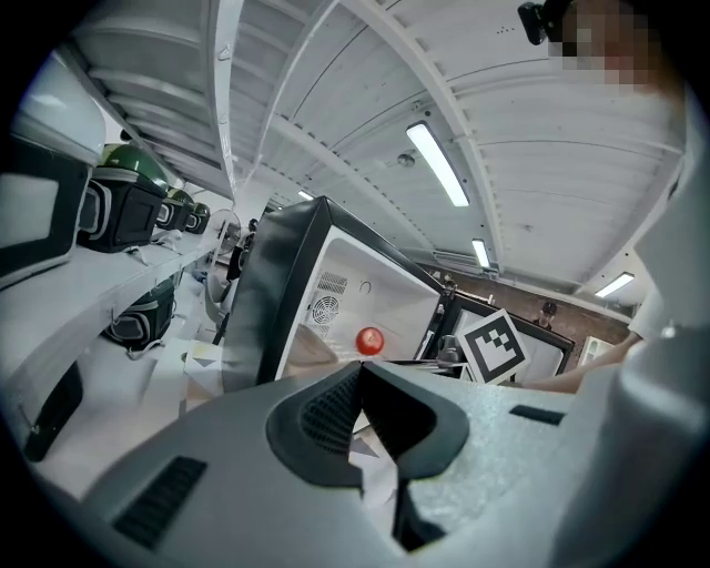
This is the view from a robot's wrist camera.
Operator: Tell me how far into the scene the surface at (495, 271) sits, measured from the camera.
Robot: The camera is 3.35 m from the surface at (495, 271).
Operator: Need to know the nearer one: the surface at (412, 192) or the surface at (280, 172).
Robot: I'd say the surface at (412, 192).
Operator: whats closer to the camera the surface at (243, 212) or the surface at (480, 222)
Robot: It looks like the surface at (480, 222) is nearer.
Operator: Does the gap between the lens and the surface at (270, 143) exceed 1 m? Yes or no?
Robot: yes
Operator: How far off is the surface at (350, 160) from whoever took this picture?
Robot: The camera is 2.33 m from the surface at (350, 160).
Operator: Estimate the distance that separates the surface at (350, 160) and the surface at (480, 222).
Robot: Around 2.41 m, point to point.
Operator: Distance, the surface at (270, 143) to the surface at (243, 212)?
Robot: Roughly 2.12 m.
